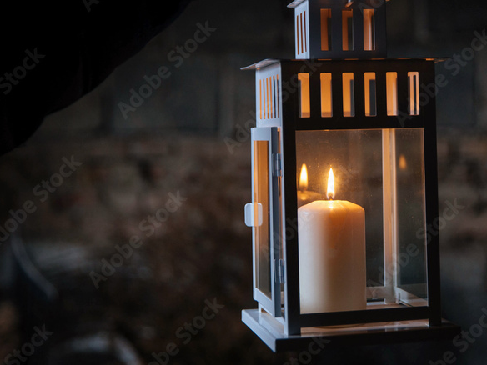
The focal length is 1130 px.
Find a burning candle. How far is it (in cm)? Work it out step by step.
Location: (331, 253)
Edge pixels: (329, 168), (334, 310)
Size in the image = √((334 - 329)² + (310 - 168)²) = 142 px
Physical size ≈ 11.5 cm
Depth = focal length × physical size / size in the image = 1130 × 11.5 / 142 = 91.5 cm
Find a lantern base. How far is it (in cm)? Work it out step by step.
Location: (345, 332)
Edge pixels: (243, 322), (459, 332)
Size in the image = √((459 - 243)² + (332 - 322)²) = 216 px
Physical size ≈ 17.2 cm
Depth = focal length × physical size / size in the image = 1130 × 17.2 / 216 = 90.0 cm
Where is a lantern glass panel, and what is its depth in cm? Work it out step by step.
Location: (380, 198)
Edge pixels: (342, 130), (420, 303)
Size in the image = √((420 - 342)² + (303 - 130)²) = 190 px
Physical size ≈ 16.0 cm
Depth = focal length × physical size / size in the image = 1130 × 16.0 / 190 = 95.2 cm
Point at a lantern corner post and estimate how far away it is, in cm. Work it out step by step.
Location: (290, 198)
Edge pixels: (290, 61), (290, 333)
Size in the image = 333 - 61 = 272 px
Physical size ≈ 22.0 cm
Depth = focal length × physical size / size in the image = 1130 × 22.0 / 272 = 91.4 cm
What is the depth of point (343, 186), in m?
0.930
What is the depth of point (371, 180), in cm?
94.2
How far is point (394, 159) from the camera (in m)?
0.958
